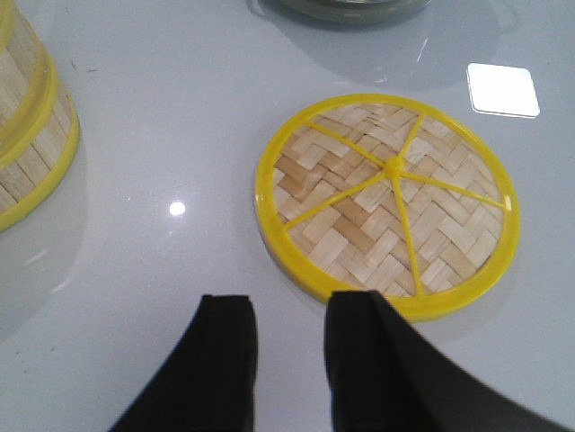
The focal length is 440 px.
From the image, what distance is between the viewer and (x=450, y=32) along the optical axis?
1.705ft

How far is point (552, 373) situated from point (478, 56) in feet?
1.117

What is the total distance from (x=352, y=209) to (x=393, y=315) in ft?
0.828

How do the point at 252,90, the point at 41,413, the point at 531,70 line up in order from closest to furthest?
the point at 41,413, the point at 252,90, the point at 531,70

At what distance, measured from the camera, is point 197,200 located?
38.2cm

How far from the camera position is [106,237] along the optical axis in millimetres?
359

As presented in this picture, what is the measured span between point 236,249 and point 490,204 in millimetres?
211

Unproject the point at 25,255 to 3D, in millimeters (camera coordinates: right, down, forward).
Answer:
(-201, 38, 347)

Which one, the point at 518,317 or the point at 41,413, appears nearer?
the point at 41,413

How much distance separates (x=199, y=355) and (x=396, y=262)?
26.5 centimetres

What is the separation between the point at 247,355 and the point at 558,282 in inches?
14.03

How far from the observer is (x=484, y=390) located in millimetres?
71

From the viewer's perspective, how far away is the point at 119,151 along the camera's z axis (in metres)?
0.405

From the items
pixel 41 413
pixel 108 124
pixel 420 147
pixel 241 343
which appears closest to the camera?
pixel 241 343

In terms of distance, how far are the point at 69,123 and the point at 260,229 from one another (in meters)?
0.192

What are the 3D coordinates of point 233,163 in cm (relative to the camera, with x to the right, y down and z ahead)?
(-4.7, -3.9, 40.5)

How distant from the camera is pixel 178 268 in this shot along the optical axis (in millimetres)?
347

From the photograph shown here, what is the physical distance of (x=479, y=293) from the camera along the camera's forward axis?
0.329m

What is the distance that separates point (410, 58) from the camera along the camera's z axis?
49.3cm

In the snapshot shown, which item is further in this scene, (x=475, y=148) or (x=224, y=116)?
(x=224, y=116)

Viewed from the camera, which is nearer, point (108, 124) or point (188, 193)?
point (188, 193)

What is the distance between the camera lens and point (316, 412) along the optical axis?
29.8 centimetres

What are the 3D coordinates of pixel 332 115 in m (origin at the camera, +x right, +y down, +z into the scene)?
(0.045, -0.083, 0.410)
